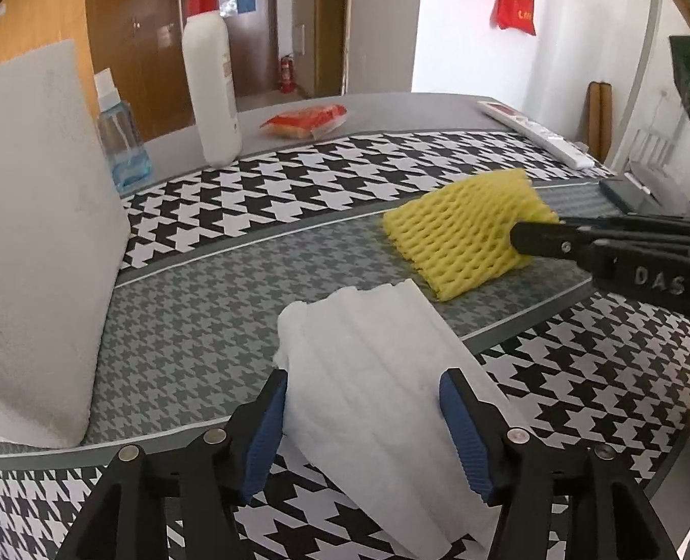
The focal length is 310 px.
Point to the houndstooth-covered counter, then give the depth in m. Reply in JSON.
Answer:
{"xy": [313, 179], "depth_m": 0.236}

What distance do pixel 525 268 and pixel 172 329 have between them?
20.7 cm

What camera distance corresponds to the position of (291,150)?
27.7 centimetres

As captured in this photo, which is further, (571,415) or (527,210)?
(527,210)

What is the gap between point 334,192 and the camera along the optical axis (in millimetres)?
224

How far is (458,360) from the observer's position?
0.127 meters

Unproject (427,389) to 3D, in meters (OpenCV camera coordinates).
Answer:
(0.033, 0.044, 0.117)

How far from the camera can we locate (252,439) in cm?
7.3

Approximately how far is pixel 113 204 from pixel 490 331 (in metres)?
0.252

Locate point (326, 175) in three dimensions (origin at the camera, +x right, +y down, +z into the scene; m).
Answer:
(-0.015, -0.084, 0.241)

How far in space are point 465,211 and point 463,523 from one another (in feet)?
0.527

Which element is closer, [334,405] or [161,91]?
[334,405]

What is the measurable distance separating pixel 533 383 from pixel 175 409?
16.6 cm

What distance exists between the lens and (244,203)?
21.7 cm

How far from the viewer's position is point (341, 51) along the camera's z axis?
6.862 feet

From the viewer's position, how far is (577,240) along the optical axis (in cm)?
11.4

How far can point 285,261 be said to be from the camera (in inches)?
6.96
